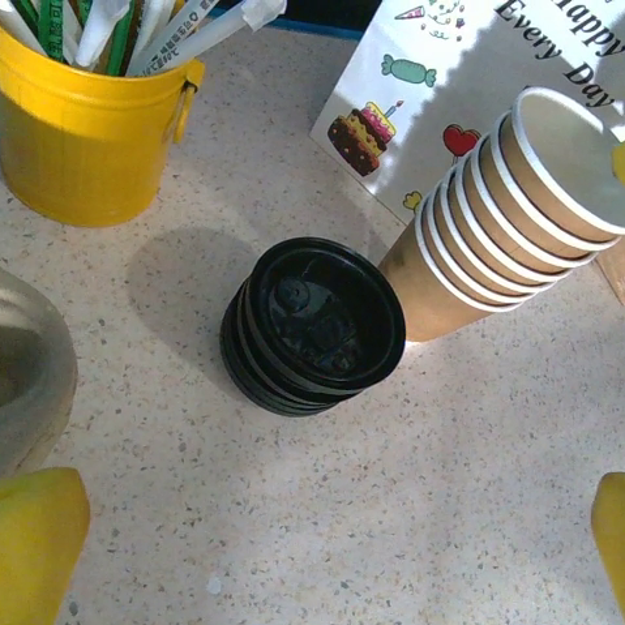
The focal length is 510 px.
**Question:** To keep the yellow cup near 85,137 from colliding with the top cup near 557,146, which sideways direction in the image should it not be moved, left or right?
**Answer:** right

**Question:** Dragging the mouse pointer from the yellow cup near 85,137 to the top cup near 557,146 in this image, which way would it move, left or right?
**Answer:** right

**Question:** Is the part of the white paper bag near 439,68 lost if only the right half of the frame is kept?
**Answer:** no

